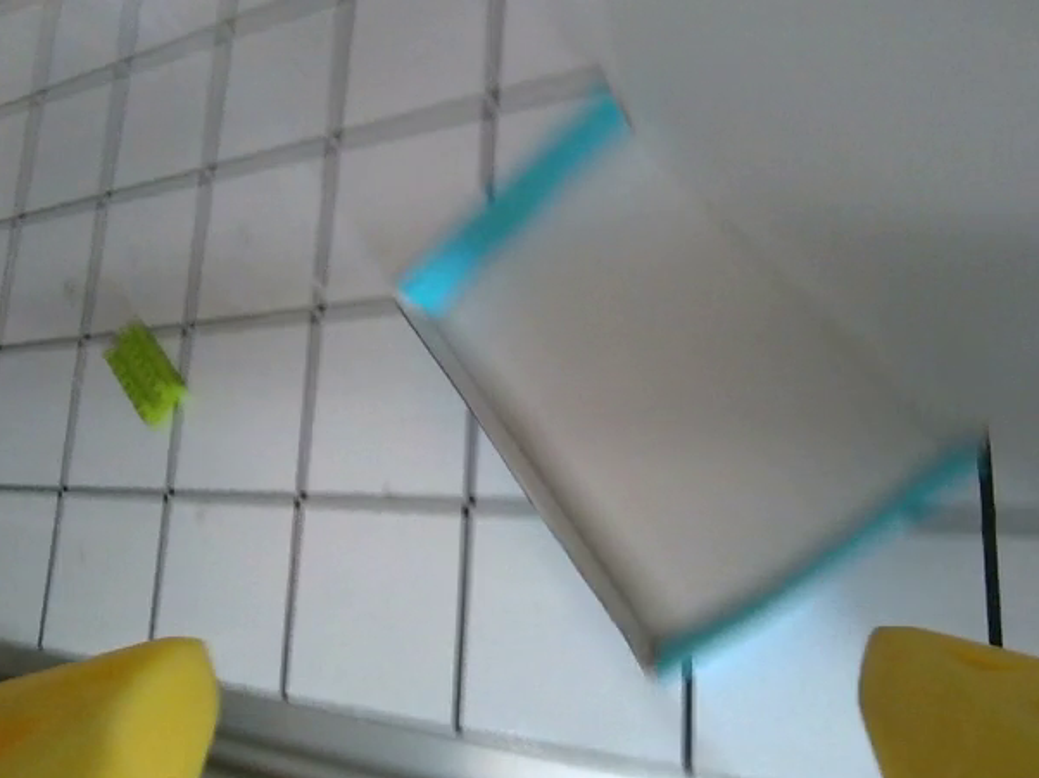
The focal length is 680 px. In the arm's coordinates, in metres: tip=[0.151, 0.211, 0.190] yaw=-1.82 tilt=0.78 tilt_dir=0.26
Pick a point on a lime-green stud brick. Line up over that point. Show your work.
Lime-green stud brick: pixel (137, 361)
Where the gripper would land: (747, 596)
Gap right in the image ≈ -0.341 m
Gap up in the image ≈ 0.138 m
Image right, in the arm's axes = (cos(yaw), sin(yaw)) = (cos(-1.82), sin(-1.82)) = (-0.247, -0.969)
Image up, in the arm's axes = (-sin(yaw), cos(yaw)) = (0.969, -0.247)
Move = gap right × image right + gap up × image up = -0.341 × (-0.247, -0.969) + 0.138 × (0.969, -0.247) = (0.218, 0.296) m
Goal = tip + move = (0.151, 0.211) + (0.218, 0.296) = (0.369, 0.507) m
Length of the move = √(0.218² + 0.296²) = 0.368 m
Lined up before the move (within 0.02 m)? 0.368 ≥ 0.02, so no
